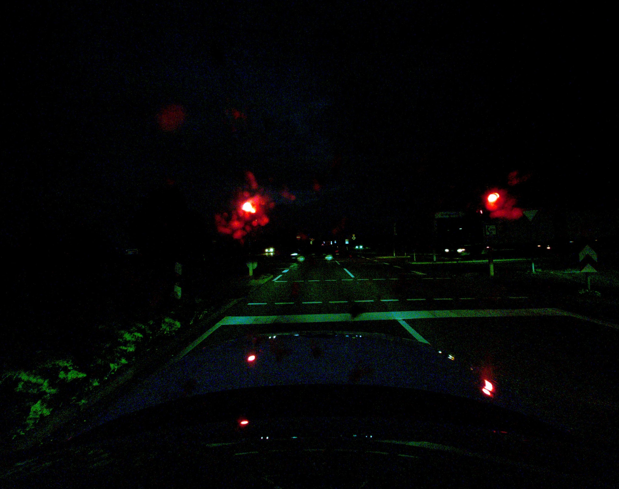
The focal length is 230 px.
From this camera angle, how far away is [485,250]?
2208 cm

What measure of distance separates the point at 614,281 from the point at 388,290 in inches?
319

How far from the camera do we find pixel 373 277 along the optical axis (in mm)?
10404

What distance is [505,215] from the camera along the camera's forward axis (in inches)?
875

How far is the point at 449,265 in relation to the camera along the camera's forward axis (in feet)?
50.3

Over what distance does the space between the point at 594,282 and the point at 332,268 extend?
34.8 ft

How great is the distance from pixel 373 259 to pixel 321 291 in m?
16.0

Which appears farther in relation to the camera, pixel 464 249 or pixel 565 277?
pixel 464 249

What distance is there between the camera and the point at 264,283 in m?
9.43

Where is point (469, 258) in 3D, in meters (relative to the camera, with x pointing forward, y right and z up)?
(20.05, 13.52, -1.31)

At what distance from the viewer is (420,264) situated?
16.7 m

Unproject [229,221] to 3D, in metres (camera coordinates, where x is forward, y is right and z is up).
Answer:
(35.62, -13.03, 3.32)

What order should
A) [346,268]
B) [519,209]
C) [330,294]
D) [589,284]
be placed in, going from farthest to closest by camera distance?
[346,268] > [519,209] > [589,284] > [330,294]

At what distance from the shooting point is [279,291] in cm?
767

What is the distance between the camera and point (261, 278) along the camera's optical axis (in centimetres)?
1016

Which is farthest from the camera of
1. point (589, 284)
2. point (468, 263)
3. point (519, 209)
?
point (468, 263)

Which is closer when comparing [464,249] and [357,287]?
[357,287]

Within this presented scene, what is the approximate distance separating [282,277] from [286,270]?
10.2 ft

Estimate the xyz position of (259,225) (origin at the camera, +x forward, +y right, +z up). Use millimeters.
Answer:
(11048, -2568, 828)

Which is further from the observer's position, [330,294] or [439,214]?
[439,214]

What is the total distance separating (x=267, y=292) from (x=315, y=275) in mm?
4312

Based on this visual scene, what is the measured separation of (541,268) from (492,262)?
380 centimetres

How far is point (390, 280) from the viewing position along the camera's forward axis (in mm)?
9656
